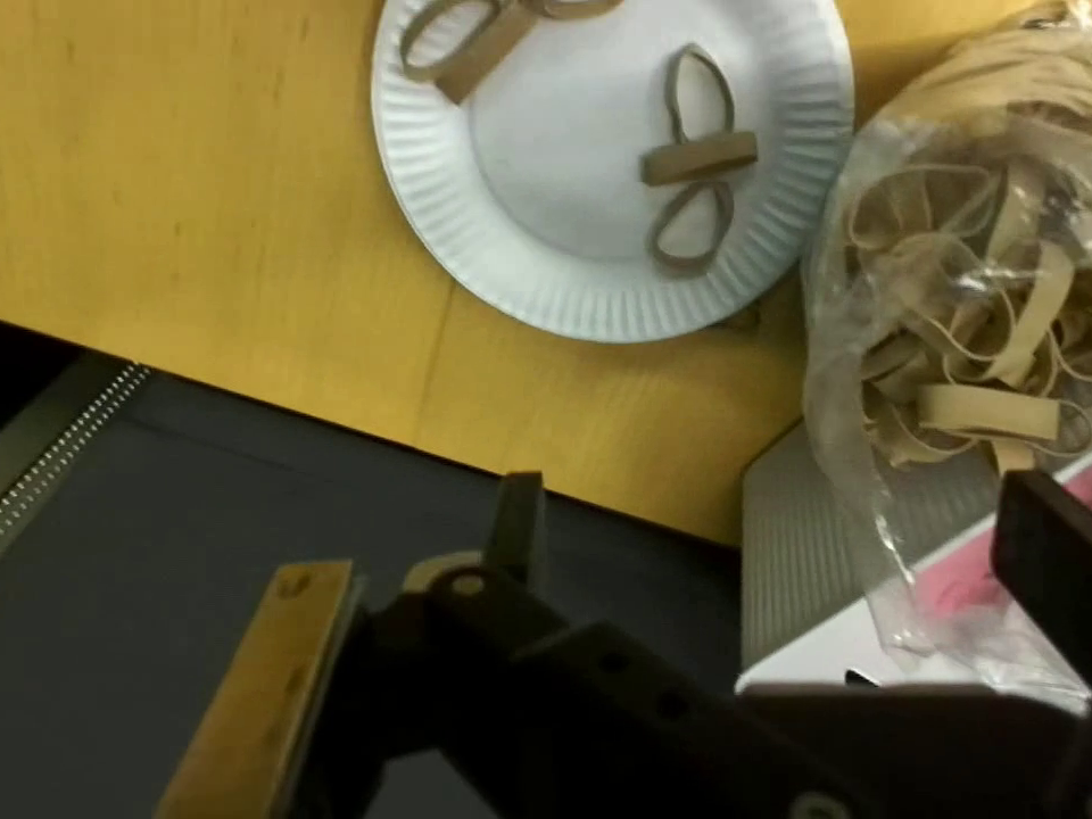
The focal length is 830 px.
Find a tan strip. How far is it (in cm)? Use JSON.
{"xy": [677, 163], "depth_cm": 40.8}
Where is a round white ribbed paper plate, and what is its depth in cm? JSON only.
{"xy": [530, 206], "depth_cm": 43.7}
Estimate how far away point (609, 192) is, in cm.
42.9
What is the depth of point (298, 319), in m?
0.500
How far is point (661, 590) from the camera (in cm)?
58.7
